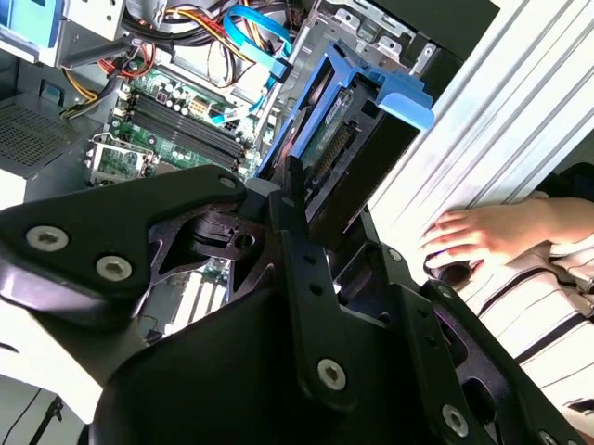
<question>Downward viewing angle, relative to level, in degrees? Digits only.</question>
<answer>58</answer>
